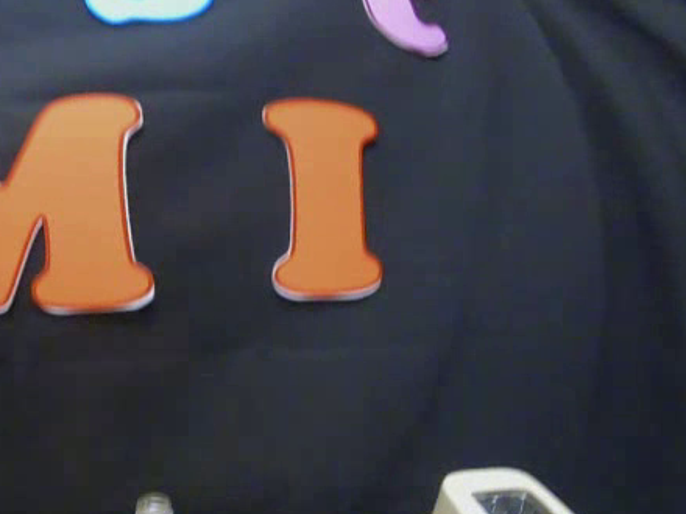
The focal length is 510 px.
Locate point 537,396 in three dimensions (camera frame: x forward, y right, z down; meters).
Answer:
(0.808, 0.344, 0.218)

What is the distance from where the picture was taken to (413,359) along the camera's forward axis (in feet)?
2.335

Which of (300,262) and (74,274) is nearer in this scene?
(74,274)

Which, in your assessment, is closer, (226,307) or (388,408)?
(226,307)

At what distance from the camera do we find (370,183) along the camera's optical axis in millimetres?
647

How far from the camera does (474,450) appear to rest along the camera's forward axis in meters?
0.788

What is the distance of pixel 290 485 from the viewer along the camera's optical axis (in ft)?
2.158

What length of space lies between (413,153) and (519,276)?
0.258 metres

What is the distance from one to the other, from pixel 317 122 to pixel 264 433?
44.8 cm

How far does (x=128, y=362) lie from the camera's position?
0.542 metres

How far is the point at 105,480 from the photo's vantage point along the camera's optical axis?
1.785ft

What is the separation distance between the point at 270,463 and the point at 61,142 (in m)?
0.526

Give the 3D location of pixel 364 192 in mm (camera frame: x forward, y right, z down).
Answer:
(644, 31, -91)

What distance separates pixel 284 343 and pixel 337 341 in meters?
0.073

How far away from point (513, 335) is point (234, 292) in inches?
17.66

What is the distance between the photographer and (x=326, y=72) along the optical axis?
610mm

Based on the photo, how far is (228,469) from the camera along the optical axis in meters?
0.614

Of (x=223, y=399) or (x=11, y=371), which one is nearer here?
(x=11, y=371)

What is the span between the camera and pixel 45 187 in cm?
48.1

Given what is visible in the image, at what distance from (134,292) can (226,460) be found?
283 mm

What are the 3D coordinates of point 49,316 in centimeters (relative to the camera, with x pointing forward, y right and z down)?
(49.7, -32.1, 6.5)
